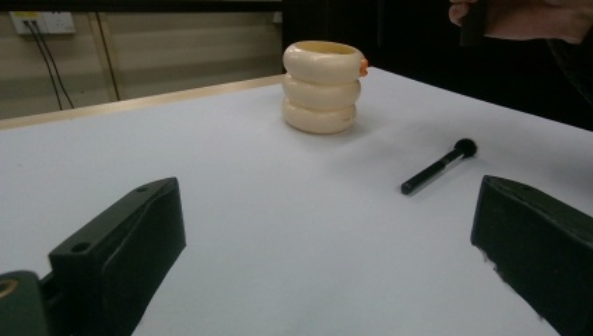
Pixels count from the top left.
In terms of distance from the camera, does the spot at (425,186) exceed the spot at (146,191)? yep
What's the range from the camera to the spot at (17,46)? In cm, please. about 107.3 cm
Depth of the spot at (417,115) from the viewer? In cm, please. about 47.2 cm
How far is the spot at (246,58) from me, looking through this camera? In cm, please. about 175.3 cm
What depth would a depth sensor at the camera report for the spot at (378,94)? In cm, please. about 54.6 cm
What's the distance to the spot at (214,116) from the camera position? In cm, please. about 41.5 cm
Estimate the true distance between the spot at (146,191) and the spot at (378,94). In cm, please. about 52.3 cm
